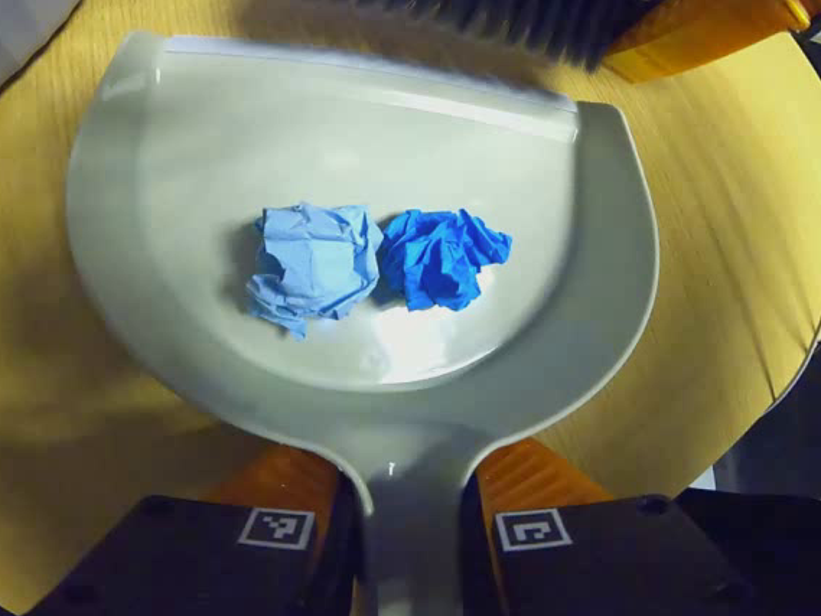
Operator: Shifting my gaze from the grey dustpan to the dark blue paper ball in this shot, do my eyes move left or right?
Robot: right
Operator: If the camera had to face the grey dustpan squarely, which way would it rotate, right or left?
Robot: left
